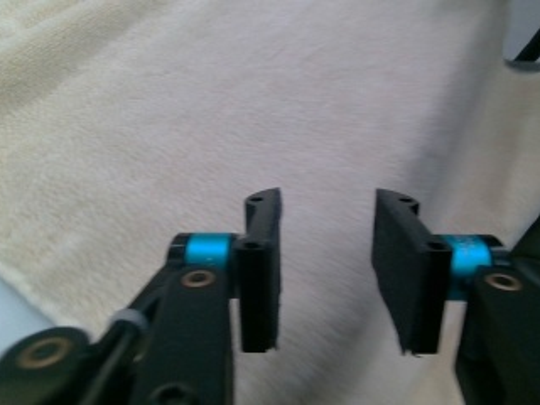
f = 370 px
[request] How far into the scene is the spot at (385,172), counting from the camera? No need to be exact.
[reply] Roughly 18 centimeters.
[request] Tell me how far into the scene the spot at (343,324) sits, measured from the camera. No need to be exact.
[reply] Roughly 14 centimeters.
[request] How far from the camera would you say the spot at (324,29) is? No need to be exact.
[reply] Roughly 24 centimeters.
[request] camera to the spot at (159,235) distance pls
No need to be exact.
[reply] Roughly 16 centimeters.
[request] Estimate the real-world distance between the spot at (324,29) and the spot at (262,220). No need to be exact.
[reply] Roughly 20 centimeters.
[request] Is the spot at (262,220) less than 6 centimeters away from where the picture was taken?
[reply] No.
